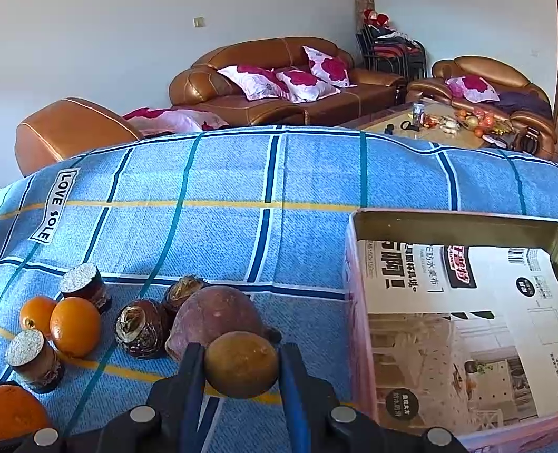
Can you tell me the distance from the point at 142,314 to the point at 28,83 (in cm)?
222.1

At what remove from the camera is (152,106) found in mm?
2214

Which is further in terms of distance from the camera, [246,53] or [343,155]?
[246,53]

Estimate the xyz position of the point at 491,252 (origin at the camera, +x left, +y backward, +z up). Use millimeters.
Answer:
(-170, -217, -14)

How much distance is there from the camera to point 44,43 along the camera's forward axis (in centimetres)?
144.2

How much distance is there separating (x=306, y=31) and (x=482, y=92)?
6.154 feet

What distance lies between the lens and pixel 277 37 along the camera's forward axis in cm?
280.7

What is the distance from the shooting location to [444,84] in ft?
9.077

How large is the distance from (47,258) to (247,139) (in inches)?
8.94

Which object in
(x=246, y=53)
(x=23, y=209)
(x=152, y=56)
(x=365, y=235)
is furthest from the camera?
(x=246, y=53)

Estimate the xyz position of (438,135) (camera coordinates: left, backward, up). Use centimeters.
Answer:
(-79.1, -142.6, 46.7)

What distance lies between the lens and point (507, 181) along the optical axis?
9.56 inches

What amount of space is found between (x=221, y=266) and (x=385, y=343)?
0.130m

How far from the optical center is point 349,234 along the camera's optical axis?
0.630 feet

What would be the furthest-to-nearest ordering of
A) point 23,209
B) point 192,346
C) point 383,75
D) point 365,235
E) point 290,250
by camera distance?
point 383,75
point 23,209
point 290,250
point 365,235
point 192,346

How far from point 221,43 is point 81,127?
196.4 cm

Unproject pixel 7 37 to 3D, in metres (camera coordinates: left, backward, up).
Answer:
(1.607, -1.226, 1.297)

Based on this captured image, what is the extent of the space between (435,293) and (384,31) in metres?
3.915

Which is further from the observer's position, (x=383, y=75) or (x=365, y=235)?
(x=383, y=75)

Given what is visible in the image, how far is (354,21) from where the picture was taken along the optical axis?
3.510m

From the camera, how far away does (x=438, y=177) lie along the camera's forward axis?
0.250 metres

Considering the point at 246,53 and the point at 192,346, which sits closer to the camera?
the point at 192,346

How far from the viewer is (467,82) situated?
2592 millimetres
